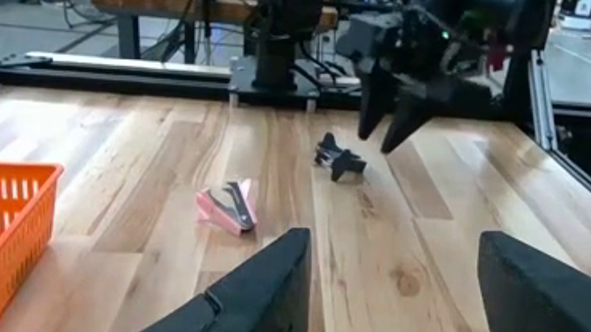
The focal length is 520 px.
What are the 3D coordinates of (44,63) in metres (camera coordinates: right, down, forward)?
(-0.354, -0.146, 0.780)

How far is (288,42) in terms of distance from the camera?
2.395ft

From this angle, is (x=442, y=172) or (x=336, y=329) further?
(x=442, y=172)

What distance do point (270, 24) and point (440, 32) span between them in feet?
0.900

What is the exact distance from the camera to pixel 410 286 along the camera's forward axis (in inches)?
15.15

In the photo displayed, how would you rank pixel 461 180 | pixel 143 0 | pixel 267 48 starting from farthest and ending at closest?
1. pixel 143 0
2. pixel 267 48
3. pixel 461 180

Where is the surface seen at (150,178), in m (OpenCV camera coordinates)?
(-0.139, 0.013, 0.522)

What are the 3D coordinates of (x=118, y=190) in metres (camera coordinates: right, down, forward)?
(-0.161, 0.022, 0.497)

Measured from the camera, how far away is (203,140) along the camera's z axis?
0.617 metres

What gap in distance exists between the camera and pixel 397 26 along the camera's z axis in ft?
1.633

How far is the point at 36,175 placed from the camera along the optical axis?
0.400m

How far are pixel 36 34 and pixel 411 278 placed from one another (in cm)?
420.4

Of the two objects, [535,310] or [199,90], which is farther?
[199,90]

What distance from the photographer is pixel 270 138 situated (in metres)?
0.639

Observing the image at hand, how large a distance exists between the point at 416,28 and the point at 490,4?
7.2cm

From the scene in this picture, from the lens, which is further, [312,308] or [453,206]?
[453,206]

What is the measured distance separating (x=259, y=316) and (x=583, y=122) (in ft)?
2.734

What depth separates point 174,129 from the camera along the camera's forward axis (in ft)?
2.109

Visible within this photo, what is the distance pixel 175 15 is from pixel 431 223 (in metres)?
1.416

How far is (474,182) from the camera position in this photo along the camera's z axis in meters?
0.564

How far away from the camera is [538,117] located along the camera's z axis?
0.703 meters

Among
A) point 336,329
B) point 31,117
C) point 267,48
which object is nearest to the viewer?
point 336,329

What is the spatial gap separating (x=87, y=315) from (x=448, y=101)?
343mm
